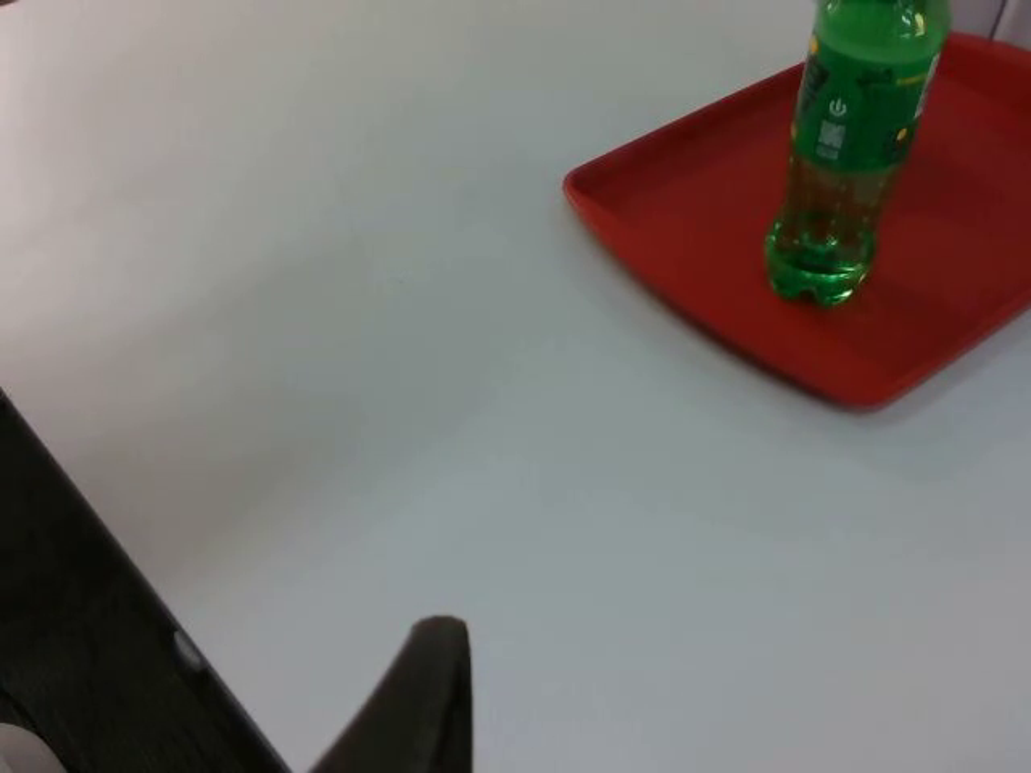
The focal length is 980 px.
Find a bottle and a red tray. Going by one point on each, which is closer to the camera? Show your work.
Bottle: pixel (875, 49), depth ≈ 46.3 cm
Red tray: pixel (682, 202), depth ≈ 64.6 cm
Compare the depths: 46.3 < 64.6
Closer: bottle
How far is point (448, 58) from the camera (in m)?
0.772
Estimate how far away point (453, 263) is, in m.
0.609
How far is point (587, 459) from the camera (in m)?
0.504
